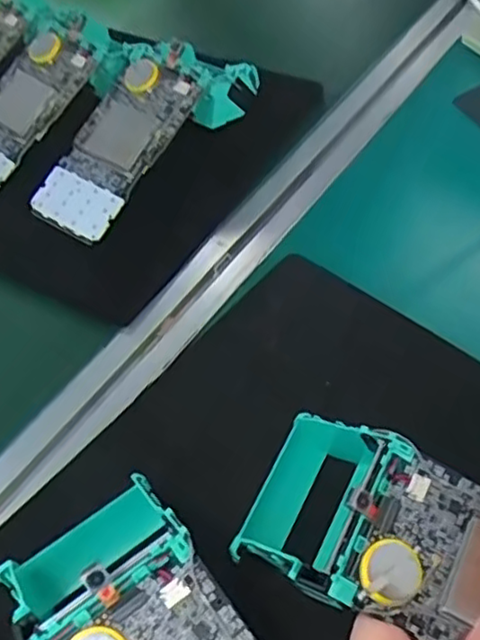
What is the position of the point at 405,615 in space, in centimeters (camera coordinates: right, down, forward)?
(6.3, 11.2, 23.6)

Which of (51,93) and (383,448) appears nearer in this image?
(383,448)

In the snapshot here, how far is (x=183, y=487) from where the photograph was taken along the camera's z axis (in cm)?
33.8

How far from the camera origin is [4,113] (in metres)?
0.479

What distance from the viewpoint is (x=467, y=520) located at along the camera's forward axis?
0.837 feet

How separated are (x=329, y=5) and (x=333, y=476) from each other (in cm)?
75.0

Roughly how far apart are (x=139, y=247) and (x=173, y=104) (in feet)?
0.327

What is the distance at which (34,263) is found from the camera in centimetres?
42.8

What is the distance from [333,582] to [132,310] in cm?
21.7

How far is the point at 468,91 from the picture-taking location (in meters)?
0.475

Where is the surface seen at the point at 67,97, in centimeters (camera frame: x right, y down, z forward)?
(-11.6, -15.1, 46.9)

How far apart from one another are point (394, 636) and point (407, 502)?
0.052 meters

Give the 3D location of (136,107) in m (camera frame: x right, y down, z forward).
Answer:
(-0.067, -0.139, 0.449)

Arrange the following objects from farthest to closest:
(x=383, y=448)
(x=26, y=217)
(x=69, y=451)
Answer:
(x=26, y=217), (x=69, y=451), (x=383, y=448)

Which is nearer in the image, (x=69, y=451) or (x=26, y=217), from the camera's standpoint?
(x=69, y=451)

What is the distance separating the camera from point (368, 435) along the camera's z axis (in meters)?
0.272

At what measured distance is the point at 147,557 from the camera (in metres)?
0.248

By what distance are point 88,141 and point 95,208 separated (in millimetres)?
51

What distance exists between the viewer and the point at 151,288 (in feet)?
1.328

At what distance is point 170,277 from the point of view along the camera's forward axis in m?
0.406

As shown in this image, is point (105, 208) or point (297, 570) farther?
point (105, 208)

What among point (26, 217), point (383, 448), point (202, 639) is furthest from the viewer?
point (26, 217)

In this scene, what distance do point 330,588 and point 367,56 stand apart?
2.774 ft
